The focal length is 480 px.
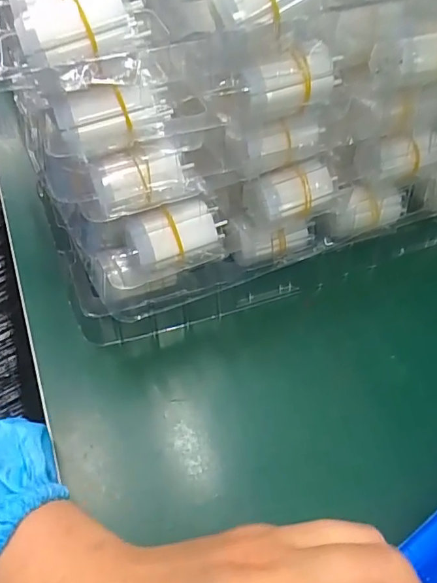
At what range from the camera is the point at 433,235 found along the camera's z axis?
0.404 m

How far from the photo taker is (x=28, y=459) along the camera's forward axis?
24.3 centimetres

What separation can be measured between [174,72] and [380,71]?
0.142 metres

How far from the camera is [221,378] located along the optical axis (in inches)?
15.96

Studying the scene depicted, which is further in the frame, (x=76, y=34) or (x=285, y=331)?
(x=285, y=331)

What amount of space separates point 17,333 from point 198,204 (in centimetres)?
51.7

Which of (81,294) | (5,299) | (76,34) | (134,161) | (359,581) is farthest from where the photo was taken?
(5,299)

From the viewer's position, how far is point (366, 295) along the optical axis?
1.289ft

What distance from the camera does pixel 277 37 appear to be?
10.85 inches

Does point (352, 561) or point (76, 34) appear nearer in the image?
point (352, 561)

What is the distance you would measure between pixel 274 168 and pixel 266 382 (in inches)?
7.11

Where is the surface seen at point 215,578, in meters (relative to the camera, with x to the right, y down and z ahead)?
(-0.001, 0.099, 0.166)

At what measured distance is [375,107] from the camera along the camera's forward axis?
13.11 inches

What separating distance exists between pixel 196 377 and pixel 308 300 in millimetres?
113

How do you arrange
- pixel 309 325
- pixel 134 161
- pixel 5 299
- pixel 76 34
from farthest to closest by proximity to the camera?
pixel 5 299 > pixel 309 325 > pixel 134 161 > pixel 76 34

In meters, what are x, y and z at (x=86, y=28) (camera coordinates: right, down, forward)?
(-0.063, -0.126, 0.228)

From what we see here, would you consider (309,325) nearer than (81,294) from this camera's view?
No

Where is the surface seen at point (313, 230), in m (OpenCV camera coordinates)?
(0.072, -0.047, 0.371)

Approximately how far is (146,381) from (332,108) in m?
0.250

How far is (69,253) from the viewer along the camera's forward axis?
38.8cm

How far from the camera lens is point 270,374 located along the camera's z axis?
408mm

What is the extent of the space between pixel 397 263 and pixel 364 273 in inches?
1.29

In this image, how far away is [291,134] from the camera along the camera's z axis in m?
0.323
